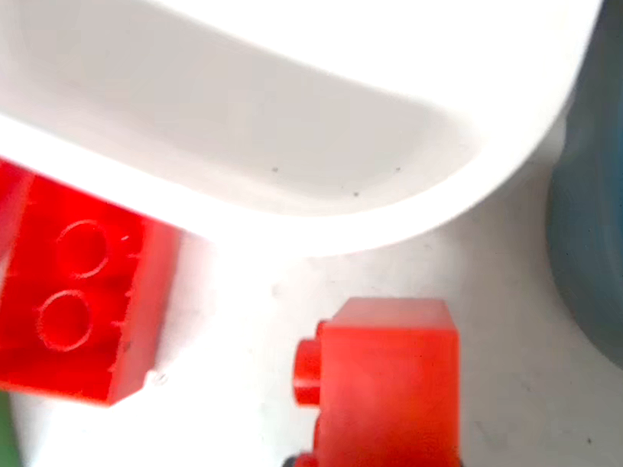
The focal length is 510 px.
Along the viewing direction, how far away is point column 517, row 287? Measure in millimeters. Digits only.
145

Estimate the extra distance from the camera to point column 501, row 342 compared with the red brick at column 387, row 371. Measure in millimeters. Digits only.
72

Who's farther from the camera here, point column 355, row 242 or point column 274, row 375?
point column 274, row 375

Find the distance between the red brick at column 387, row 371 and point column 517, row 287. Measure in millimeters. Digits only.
88

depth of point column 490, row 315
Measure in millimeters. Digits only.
145

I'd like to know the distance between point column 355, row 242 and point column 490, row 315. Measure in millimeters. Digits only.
78

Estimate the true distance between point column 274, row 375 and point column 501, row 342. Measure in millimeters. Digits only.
64

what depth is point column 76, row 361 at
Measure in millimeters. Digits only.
131

